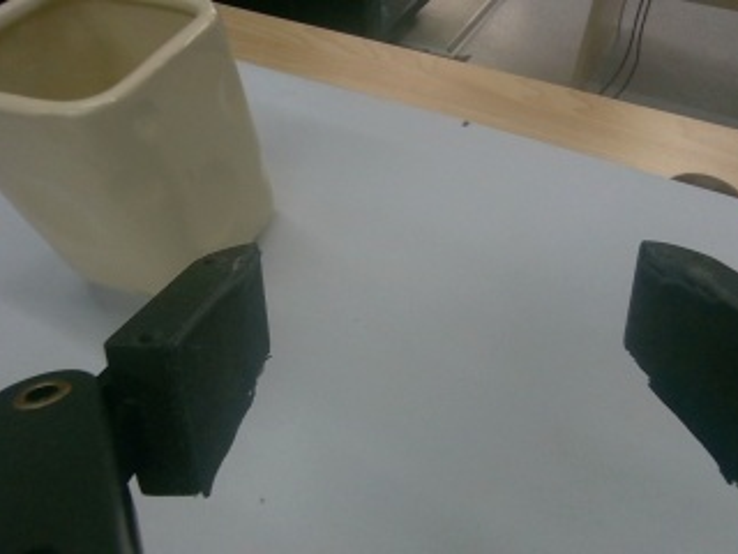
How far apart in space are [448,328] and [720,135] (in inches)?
10.36

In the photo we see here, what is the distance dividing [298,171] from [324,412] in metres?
0.15

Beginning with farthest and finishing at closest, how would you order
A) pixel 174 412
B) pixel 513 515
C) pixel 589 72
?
pixel 589 72 > pixel 513 515 > pixel 174 412

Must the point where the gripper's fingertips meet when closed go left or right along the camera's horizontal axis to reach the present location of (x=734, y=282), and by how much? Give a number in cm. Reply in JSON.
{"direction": "right", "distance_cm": 4.1}

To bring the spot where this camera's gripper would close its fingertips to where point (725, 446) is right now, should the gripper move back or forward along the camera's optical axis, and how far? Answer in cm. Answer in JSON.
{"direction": "back", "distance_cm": 3.8}

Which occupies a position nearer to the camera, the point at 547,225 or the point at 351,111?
the point at 547,225

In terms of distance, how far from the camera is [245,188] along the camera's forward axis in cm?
24.0

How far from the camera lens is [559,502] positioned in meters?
0.18

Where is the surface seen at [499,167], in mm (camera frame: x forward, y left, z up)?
(289, -77, 64)

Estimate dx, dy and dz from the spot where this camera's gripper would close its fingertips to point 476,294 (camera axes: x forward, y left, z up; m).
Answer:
(0.124, -0.033, -0.002)

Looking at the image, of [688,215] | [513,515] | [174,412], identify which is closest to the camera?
[174,412]

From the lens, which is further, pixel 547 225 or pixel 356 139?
pixel 356 139

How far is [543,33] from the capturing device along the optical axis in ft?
5.75

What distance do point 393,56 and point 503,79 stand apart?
0.309 ft

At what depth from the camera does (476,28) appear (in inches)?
70.41

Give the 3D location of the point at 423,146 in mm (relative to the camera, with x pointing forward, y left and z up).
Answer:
(304, -34, 80)

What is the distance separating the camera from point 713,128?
1.092 ft

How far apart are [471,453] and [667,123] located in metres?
0.29

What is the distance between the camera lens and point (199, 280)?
3.45 inches

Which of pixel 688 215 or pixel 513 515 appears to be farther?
pixel 688 215

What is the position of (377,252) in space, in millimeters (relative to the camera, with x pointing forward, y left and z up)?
(255, -5, 12)

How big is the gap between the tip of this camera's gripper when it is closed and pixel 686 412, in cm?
5.0

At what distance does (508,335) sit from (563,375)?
2.9 centimetres

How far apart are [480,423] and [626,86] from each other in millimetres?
1653

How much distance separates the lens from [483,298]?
9.19 inches

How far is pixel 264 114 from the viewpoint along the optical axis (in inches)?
13.21

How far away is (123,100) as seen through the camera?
0.16 metres
